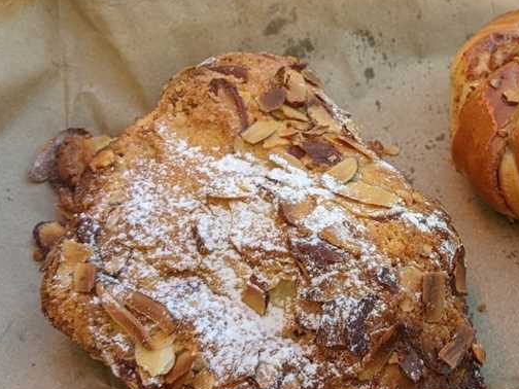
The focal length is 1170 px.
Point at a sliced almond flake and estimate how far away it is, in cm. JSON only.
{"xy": [368, 193], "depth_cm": 35.2}
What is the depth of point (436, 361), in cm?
34.1
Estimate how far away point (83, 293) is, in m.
0.341
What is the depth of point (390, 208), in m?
0.350
